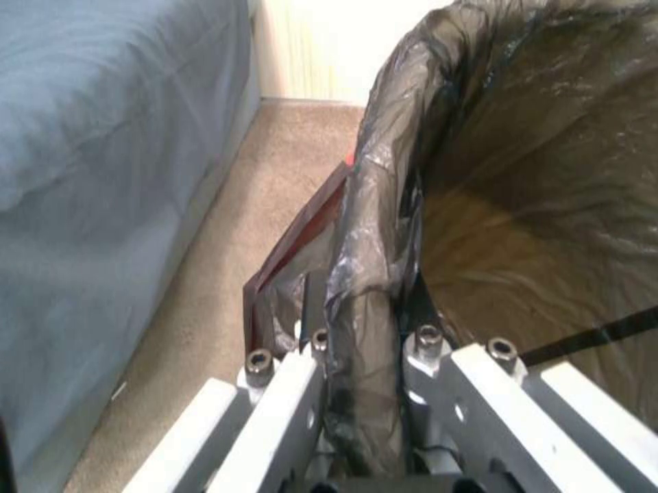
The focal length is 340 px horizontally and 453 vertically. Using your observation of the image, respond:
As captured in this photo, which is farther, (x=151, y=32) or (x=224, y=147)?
(x=224, y=147)

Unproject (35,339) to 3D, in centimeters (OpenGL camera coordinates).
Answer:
(-23.5, -5.3, -26.9)

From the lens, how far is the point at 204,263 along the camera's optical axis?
0.59m

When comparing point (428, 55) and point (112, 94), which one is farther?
point (112, 94)

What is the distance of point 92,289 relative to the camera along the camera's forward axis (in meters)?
0.32

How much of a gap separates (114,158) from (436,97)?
345mm

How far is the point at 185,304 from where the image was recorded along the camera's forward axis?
54.6cm

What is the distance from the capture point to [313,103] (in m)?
0.90

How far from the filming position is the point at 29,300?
266mm

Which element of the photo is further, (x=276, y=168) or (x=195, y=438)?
(x=276, y=168)

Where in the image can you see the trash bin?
(534,206)

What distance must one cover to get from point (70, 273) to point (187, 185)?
0.20 m

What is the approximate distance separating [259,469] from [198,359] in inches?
18.26

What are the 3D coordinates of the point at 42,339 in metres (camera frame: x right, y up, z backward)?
(-0.234, -0.054, -0.272)

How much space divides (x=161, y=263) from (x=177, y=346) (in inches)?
5.36

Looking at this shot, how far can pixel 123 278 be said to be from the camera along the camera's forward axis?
35.1 cm

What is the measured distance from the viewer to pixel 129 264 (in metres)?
0.36

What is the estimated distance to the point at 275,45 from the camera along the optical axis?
833 mm
